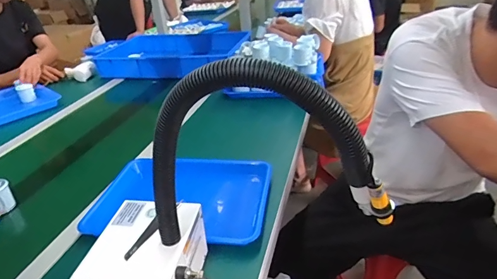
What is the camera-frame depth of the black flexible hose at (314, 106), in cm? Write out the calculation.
Edges: (155, 206), (394, 206)
Physical size parallel to the image plane: about 26.6 cm
Apparent size = 394 - 155 = 239 px
Focal length: about 360 px
Distance from the camera = focal length * physical size / apparent size = 360 * 26.6 / 239 = 40.1 cm
